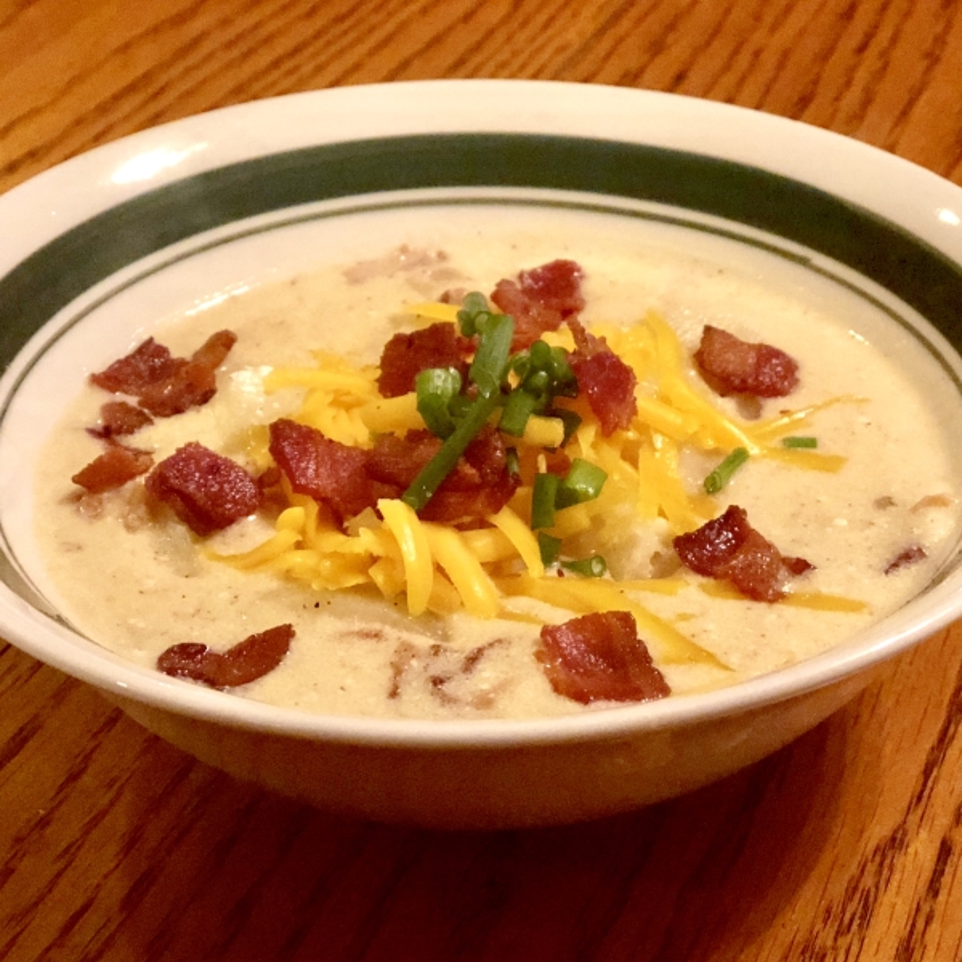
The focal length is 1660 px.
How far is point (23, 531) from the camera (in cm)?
26.4
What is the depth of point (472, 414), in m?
0.255
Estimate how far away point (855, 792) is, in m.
0.243
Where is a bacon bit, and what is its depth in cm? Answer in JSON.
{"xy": [167, 375], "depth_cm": 30.5}
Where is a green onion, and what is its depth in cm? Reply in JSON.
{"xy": [449, 452], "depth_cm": 25.3}
